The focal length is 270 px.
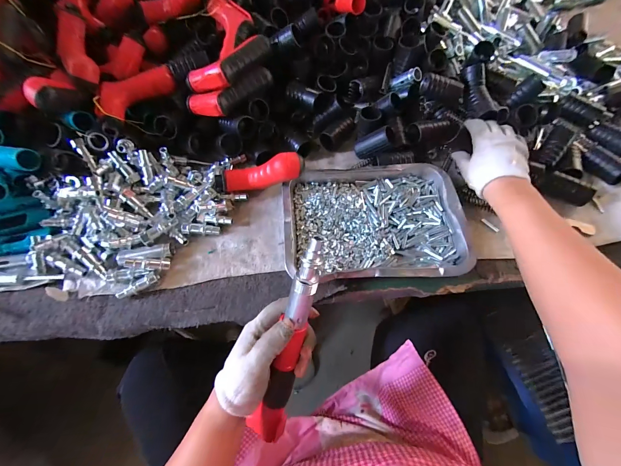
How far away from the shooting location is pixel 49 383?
699 millimetres

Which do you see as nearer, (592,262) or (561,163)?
(592,262)

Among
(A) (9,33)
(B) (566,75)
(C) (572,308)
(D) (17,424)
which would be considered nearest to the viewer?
(C) (572,308)

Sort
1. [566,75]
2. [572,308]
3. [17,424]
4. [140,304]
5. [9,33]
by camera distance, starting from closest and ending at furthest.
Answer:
[572,308] → [140,304] → [9,33] → [566,75] → [17,424]

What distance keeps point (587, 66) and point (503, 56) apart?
150 mm

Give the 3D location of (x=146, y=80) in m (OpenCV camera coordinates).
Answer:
(-0.255, -0.237, 0.427)

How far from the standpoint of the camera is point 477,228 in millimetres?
415

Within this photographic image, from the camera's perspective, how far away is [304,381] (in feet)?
2.711

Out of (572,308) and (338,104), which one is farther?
(338,104)

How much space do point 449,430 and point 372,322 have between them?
0.488 m

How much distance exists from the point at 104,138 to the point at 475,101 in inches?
23.43

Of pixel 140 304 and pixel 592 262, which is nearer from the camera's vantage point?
pixel 592 262

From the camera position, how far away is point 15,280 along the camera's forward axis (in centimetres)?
37.7

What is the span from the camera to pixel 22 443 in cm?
64.5

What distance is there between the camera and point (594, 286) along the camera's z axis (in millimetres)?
256

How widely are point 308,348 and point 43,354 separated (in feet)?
2.623

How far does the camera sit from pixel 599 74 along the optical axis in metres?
0.521

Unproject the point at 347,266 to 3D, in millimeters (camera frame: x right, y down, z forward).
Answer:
(50, 46, 375)

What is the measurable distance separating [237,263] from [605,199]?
0.582 metres

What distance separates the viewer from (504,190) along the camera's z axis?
342 millimetres

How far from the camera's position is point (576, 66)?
54.0 centimetres

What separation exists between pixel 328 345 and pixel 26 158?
0.810 m

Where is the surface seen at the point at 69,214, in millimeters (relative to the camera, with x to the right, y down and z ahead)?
(-350, -26, 398)
